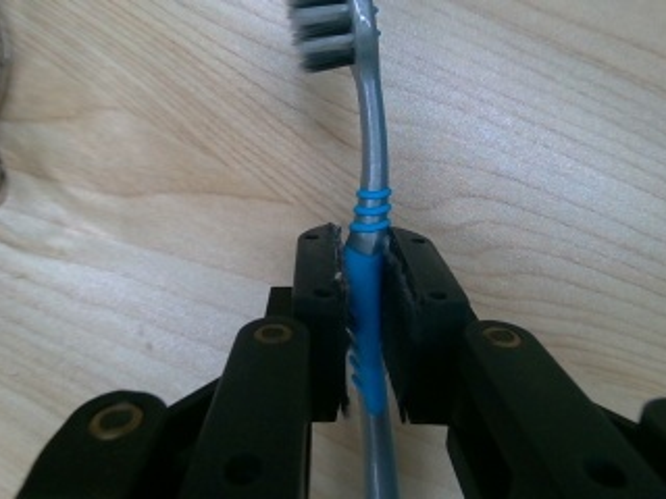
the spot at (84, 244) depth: 12.5 cm.
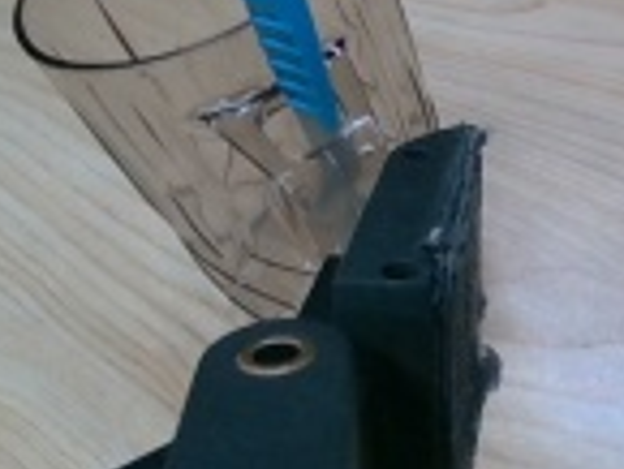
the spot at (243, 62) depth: 18.2 cm.
